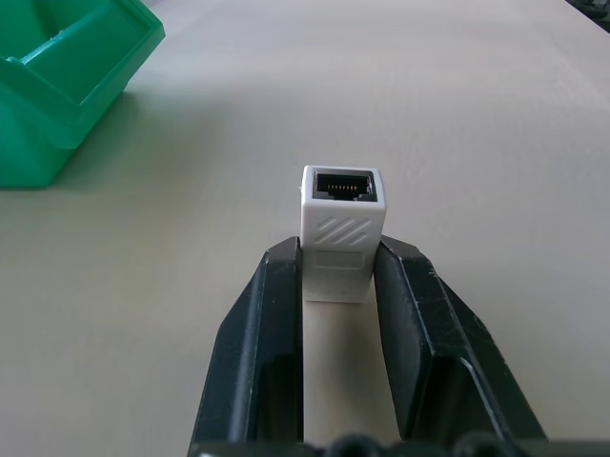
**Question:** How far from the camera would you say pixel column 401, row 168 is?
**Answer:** 162 millimeters

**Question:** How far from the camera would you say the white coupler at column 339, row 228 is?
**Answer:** 89 millimeters

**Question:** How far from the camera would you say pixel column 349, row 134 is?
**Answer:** 180 millimeters

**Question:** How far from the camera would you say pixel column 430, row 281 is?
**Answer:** 71 millimeters

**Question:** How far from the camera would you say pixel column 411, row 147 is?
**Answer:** 173 millimeters

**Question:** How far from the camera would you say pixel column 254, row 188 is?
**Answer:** 147 millimeters

